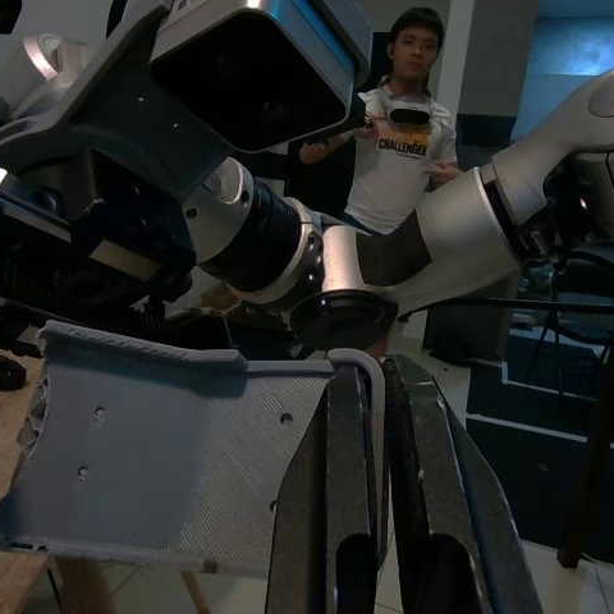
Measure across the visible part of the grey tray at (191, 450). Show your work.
Actual size ≈ 4.9 cm
Edge pixels: (181, 568), (201, 351)
Size in pixels = √((201 - 181)² + (568 - 351)²) = 218 px
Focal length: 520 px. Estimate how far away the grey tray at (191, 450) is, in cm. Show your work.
Distance = focal length × actual size / size in pixels = 520 × 4.9 / 218 = 11.7 cm
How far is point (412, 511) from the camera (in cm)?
7.1
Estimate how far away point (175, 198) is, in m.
0.170
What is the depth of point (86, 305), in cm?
15.0
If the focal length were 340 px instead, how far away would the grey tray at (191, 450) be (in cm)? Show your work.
Distance = focal length × actual size / size in pixels = 340 × 4.9 / 218 = 7.6 cm
